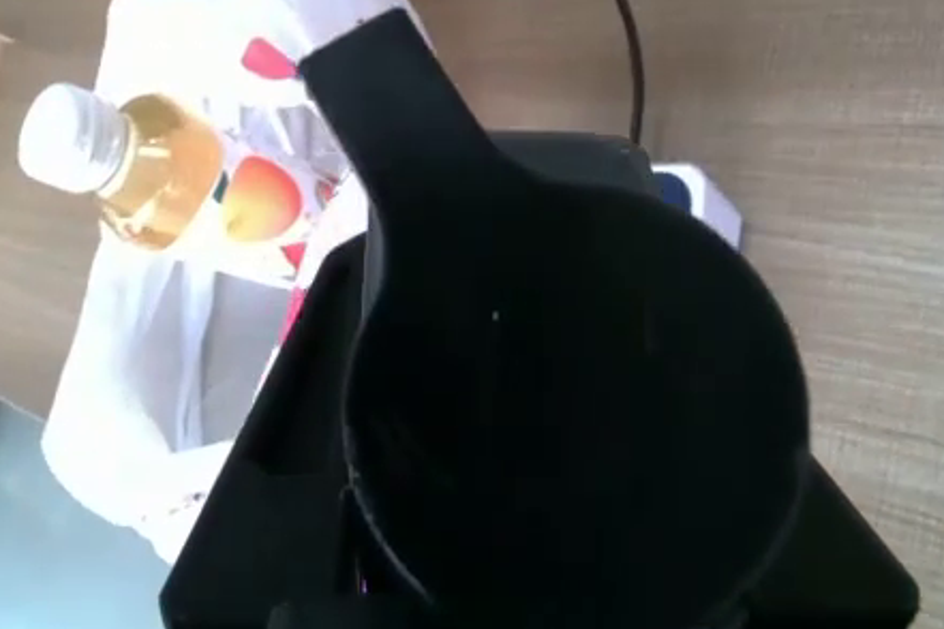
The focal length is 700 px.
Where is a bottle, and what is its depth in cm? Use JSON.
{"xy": [178, 180], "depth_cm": 29.2}
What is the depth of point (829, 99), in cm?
28.7
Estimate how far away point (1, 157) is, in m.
0.681
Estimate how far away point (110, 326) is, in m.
0.470
